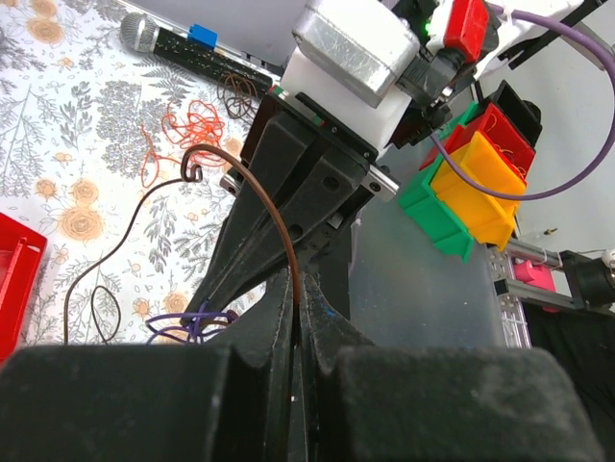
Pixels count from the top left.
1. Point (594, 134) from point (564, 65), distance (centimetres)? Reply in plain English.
It comes to 46.8 centimetres.
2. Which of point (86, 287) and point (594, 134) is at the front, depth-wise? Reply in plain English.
It's point (86, 287).
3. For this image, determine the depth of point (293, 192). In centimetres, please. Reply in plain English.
Its depth is about 19.1 centimetres.
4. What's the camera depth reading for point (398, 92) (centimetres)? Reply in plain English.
Estimated at 16.2 centimetres.
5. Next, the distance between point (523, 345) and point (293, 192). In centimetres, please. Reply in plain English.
I'd say 76.9 centimetres.
